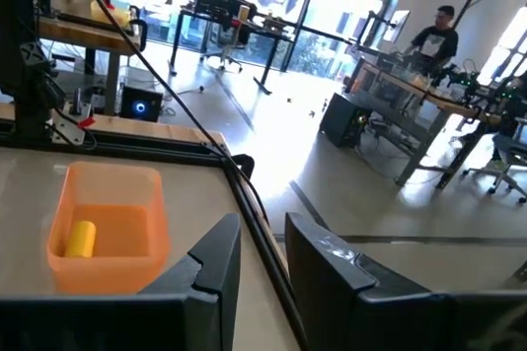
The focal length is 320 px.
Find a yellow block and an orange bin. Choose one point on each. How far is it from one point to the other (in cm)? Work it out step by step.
Yellow block: pixel (79, 247), depth ≈ 37.9 cm
Orange bin: pixel (112, 197), depth ≈ 48.4 cm
Difference in the image plane ≈ 5.2 cm
Depth difference = 48.4 − 37.9 = 10.5 cm
Distance = √(difference in the image plane² + depth difference²) = √(5.2² + 10.5²) = 11.7 cm
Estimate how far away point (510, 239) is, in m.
2.678
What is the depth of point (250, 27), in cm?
396.2
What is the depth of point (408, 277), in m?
1.893
